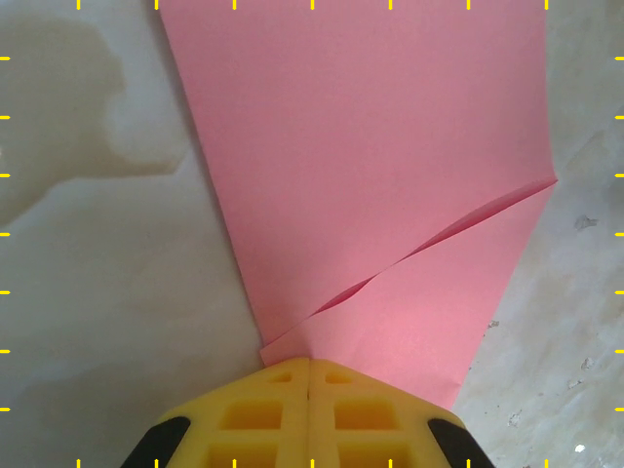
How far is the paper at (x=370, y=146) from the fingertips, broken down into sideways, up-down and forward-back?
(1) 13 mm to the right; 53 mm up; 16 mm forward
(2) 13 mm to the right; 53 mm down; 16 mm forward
(1)
